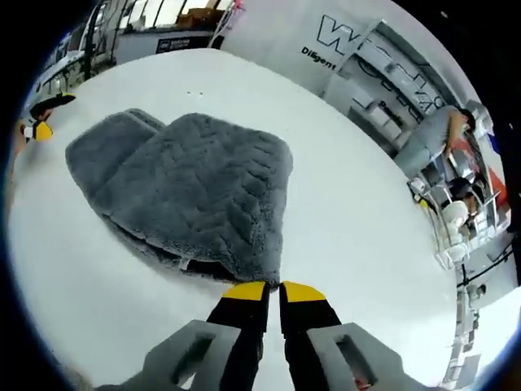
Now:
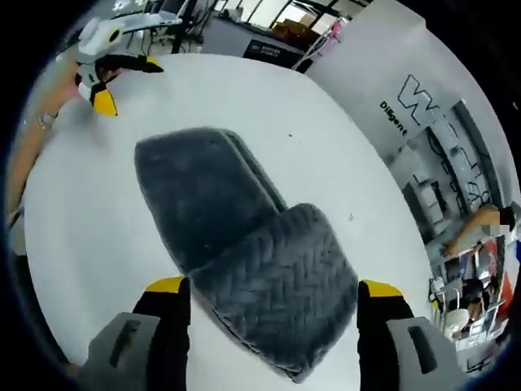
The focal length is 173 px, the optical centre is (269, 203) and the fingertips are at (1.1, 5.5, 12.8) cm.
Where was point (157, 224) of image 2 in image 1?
[84, 192]
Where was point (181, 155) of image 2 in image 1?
[95, 140]
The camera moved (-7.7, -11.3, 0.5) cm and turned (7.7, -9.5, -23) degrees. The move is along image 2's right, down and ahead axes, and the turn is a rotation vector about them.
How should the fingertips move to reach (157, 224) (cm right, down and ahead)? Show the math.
Match in image 1: (84, 192)
Lens distortion: too large to triangulate
Depth ≈ 16.7 cm
Right of the camera ≈ -12.9 cm
Down from the camera ≈ 2.4 cm
Offset = (right, down, depth) − fingertips = (-12.9, 2.4, 16.7) − (1.1, 5.5, 12.8) = (-14.0, -3.1, 3.9) cm
Between the fingers? no
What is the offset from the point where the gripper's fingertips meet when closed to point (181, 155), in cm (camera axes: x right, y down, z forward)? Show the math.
Match in image 1: (95, 140)
Lens distortion: too large to triangulate
Depth ≈ 21.4 cm
Right of the camera ≈ -12.4 cm
Down from the camera ≈ -6.8 cm
Offset = (right, down, depth) − fingertips = (-12.4, -6.8, 21.4) − (1.1, 5.5, 12.8) = (-13.5, -12.3, 8.6) cm
Between the fingers? no
